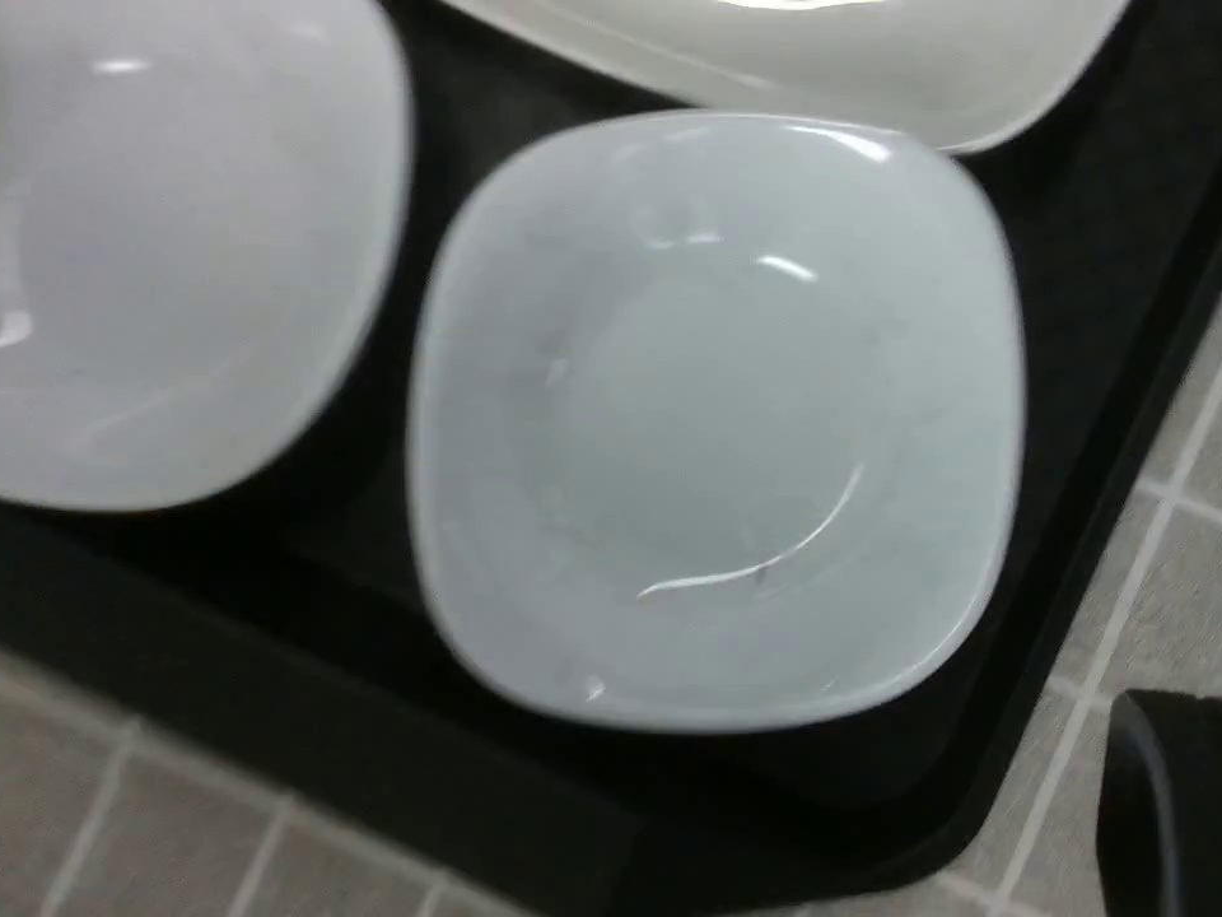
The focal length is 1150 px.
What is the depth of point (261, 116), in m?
0.265
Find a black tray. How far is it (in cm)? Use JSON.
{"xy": [224, 609], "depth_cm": 23.9}
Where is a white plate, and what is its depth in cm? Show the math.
Position in the image: (716, 418)
Edge pixels: (703, 729), (729, 114)
Size in the image = sqrt((729 - 703)**2 + (729 - 114)**2) = 616 px
True size ~ 13.0 cm
Depth = focal length * true size / size in the image = 1150 * 13.0 / 616 = 24.3 cm
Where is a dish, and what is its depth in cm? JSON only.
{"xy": [947, 71], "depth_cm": 25.9}
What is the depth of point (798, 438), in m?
0.260
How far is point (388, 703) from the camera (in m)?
0.235
